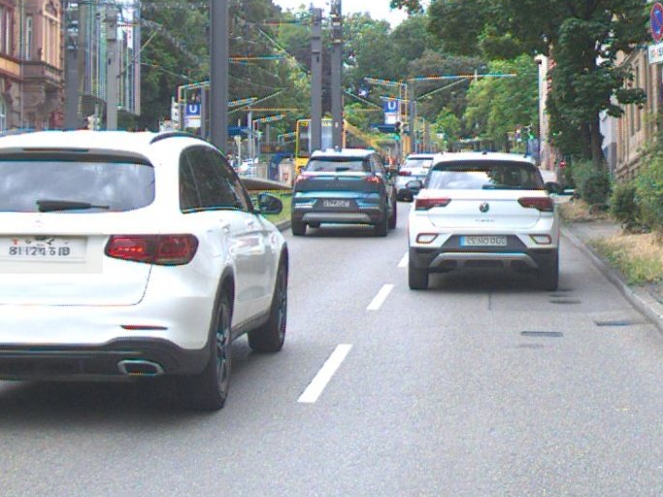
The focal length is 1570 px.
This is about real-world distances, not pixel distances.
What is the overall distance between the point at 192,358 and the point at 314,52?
4741cm

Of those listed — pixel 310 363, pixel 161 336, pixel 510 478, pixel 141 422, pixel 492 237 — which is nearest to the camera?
pixel 510 478

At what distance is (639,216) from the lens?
2487 centimetres

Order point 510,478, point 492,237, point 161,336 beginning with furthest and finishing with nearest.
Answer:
point 492,237 → point 161,336 → point 510,478

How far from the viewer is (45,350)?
27.4 ft

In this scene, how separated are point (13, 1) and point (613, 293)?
2565 inches

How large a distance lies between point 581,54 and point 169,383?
25.6 meters

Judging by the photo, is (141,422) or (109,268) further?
(141,422)

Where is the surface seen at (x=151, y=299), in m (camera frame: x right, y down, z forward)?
(-0.93, 0.25, 8.41)

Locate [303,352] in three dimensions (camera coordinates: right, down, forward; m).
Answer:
(-0.22, 0.81, 12.98)

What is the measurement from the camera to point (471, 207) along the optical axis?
56.8ft

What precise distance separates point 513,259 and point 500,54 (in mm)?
27447

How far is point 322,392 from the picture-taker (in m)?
10.7

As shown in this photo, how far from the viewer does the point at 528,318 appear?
15.7m

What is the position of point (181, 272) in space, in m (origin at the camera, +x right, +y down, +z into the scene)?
(-0.80, 0.12, 8.63)

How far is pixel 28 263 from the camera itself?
8490 mm

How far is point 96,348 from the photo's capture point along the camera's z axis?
8337mm

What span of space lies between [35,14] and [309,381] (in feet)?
239

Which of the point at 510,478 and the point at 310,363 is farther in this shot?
the point at 310,363

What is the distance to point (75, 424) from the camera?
30.9ft

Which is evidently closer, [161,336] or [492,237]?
[161,336]

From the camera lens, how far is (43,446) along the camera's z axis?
879 centimetres

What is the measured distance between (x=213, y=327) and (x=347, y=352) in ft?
12.1
